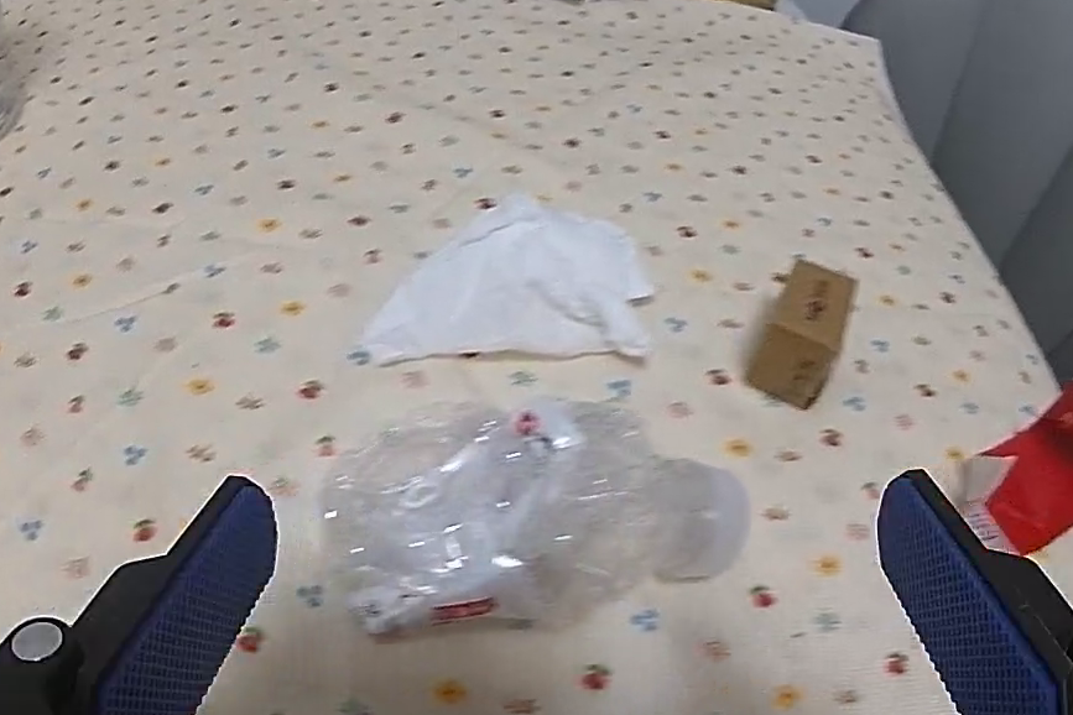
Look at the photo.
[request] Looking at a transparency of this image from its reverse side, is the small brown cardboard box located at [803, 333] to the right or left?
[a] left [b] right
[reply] [a]
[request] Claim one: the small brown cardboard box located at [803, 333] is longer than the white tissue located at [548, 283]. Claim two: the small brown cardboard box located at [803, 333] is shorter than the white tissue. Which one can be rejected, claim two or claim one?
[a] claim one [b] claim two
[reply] [a]
